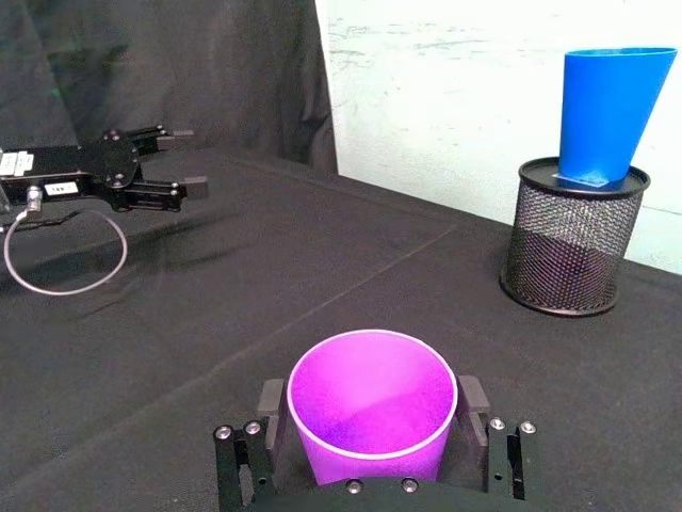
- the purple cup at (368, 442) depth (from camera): 7 in
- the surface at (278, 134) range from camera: 37 in
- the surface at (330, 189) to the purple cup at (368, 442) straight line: 18 in
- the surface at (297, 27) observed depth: 35 in
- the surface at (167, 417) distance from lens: 10 in
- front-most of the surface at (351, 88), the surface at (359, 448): the surface at (359, 448)
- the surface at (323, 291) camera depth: 14 in
